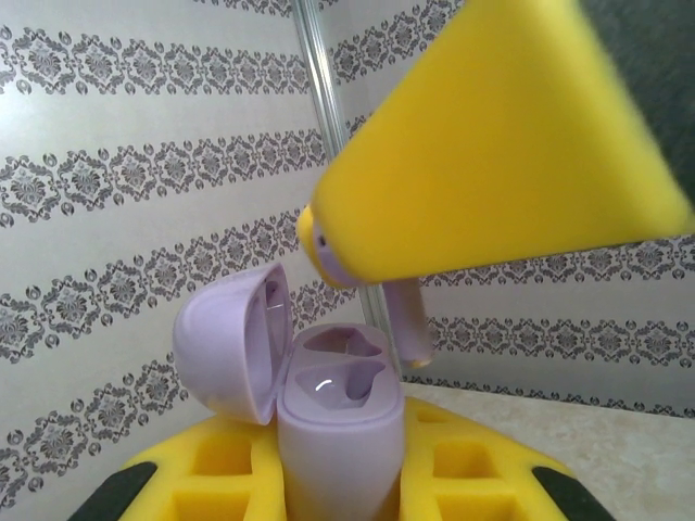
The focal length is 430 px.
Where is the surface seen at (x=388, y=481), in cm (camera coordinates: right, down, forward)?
(0.7, 3.2, 6.2)

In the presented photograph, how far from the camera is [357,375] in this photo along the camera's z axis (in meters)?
0.07

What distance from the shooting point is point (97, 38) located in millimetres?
516

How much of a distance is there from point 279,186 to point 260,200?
52mm

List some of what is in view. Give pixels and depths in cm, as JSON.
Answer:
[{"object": "lilac short-stemmed plastic earbud", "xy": [407, 326], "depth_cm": 6.9}, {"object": "lilac plastic charging case", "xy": [337, 423], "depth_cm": 5.9}]

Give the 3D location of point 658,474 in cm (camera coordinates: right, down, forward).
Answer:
(36.2, 23.9, 48.0)

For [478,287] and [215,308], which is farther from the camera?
[478,287]

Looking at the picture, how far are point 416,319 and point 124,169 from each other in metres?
0.56

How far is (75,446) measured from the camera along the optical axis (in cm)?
46.9

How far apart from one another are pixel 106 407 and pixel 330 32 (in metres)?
0.70

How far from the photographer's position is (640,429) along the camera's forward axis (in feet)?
1.82

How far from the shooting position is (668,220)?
42 mm

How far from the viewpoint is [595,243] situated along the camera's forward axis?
4.5 centimetres

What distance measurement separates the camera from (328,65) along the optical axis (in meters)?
0.79

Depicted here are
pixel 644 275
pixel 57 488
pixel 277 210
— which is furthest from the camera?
pixel 277 210

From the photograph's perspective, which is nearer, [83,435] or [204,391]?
[204,391]

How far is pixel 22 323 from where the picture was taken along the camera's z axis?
439 millimetres

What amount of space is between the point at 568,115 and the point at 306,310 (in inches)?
28.78
